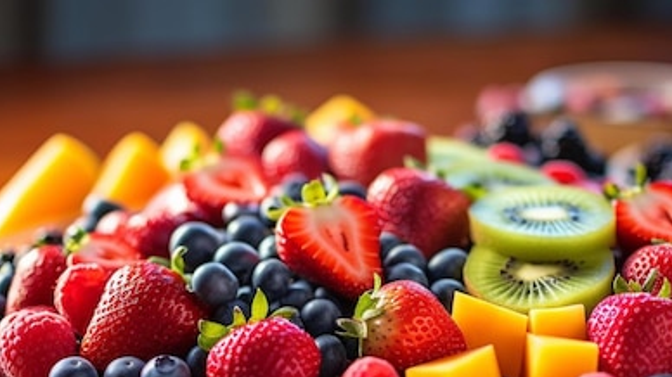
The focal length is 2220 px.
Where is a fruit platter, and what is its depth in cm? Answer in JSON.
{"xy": [380, 346], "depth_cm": 72.4}
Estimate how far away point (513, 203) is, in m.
0.82
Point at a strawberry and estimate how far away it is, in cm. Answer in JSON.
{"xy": [262, 370], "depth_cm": 69.1}
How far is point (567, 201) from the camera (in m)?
0.82
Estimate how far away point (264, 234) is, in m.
0.80
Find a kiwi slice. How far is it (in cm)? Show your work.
Pixel: (539, 279)
Edge pixels: (463, 277), (612, 281)
Size in the image = √((612 - 463)² + (281 - 277)²) = 149 px
Physical size ≈ 5.2 cm
Distance from the camera = focal length · physical size / size in the image = 2220 · 5.2 / 149 = 77.5 cm
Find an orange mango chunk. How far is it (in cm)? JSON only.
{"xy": [42, 189], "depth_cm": 96.5}
